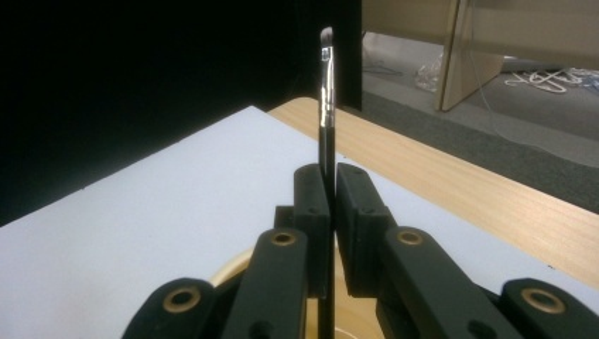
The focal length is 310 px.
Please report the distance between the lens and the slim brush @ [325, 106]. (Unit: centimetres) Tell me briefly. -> That's 10.2 cm.
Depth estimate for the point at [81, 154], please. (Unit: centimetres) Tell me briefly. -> About 55.0 cm.
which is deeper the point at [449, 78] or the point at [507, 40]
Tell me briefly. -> That would be the point at [449, 78].
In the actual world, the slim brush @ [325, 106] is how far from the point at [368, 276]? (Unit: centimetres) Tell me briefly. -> Around 5.4 cm, point to point.
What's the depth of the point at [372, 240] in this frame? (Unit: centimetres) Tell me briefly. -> Close to 7.8 cm.
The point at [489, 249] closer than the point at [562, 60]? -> yes
